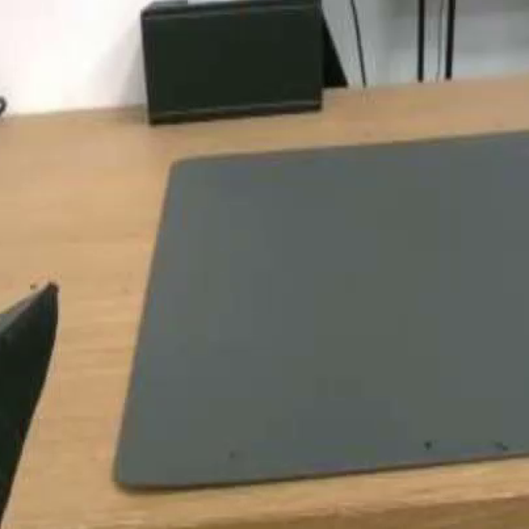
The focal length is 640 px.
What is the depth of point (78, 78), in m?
0.832
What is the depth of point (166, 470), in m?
0.259
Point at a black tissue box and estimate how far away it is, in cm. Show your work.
Location: (239, 57)
Endpoints: (145, 63), (322, 51)
Apparent size = √((322 - 145)² + (63 - 51)²) = 177 px
Real size ≈ 19.7 cm
Distance = focal length × real size / apparent size = 640 × 19.7 / 177 = 71.2 cm
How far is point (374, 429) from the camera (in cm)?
26.9
